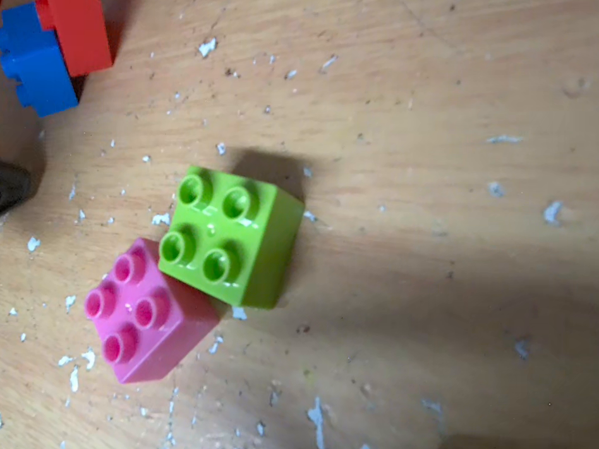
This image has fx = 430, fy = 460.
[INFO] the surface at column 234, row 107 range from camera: 14.5 cm
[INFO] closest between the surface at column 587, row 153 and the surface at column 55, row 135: the surface at column 587, row 153
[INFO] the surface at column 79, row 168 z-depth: 17.2 cm
